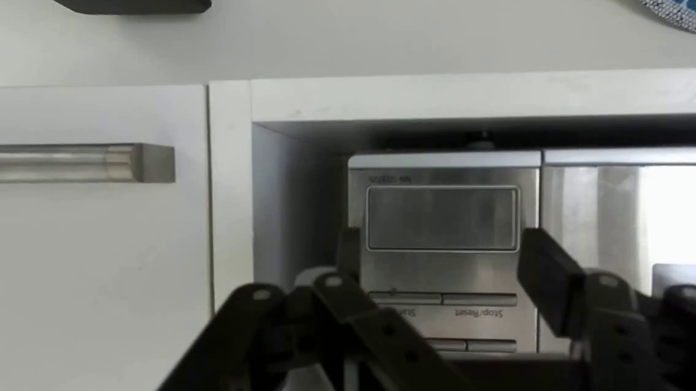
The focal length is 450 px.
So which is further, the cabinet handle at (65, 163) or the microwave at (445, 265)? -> My answer is the microwave.
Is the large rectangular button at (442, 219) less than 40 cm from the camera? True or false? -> true
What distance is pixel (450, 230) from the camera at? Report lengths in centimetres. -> It's roughly 20.4 cm from the lens.
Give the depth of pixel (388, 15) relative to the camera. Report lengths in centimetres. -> Somewhere near 55.6 cm.
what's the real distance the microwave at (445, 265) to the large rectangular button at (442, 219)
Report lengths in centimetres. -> Around 2.1 cm.
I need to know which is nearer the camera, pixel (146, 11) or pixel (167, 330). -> Going with pixel (167, 330).
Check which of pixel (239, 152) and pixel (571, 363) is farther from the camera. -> The farther one is pixel (239, 152).
